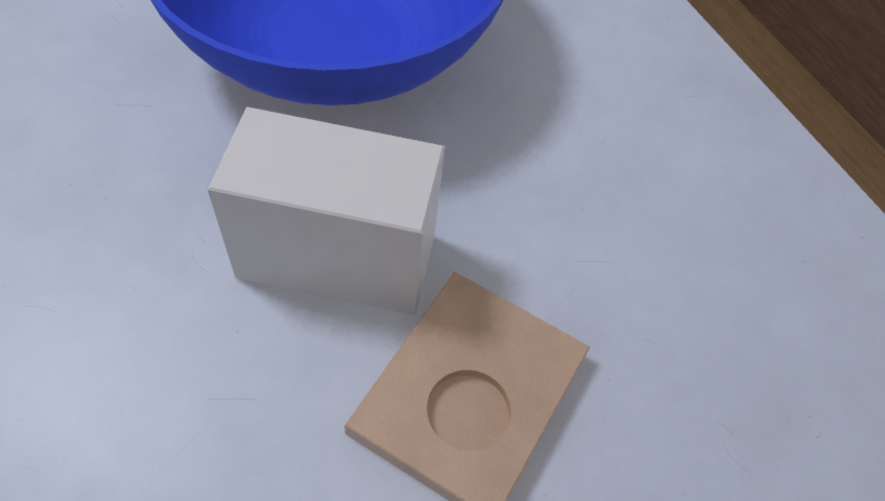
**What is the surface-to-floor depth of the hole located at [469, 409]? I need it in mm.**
5

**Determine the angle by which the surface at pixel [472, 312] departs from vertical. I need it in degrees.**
90

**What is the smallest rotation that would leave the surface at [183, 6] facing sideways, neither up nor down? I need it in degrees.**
34

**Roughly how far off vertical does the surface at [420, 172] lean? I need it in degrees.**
90

